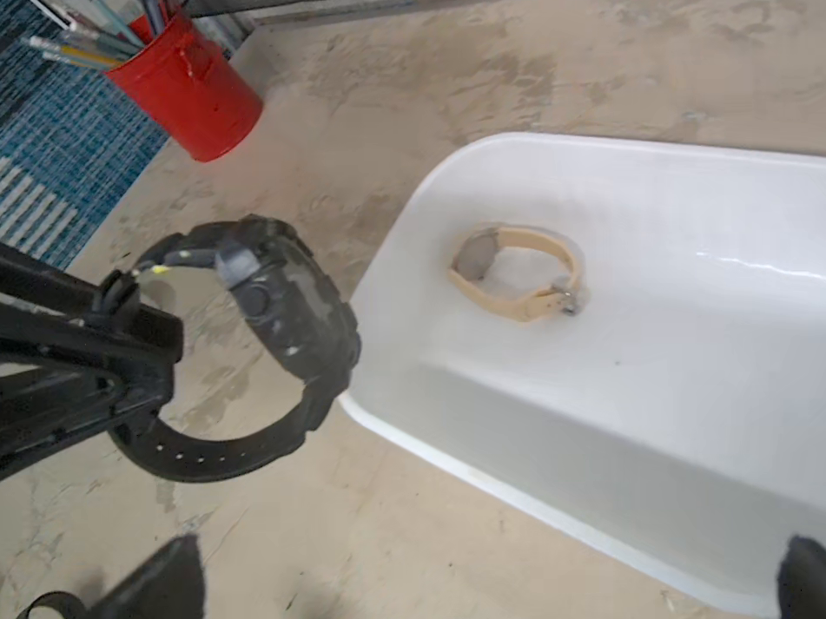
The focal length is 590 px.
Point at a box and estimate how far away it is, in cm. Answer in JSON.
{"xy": [708, 380], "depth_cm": 27.7}
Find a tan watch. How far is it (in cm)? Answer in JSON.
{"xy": [517, 272], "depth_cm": 35.5}
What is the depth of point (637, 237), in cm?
32.8
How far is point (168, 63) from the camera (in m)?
0.533
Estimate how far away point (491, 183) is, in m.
0.349
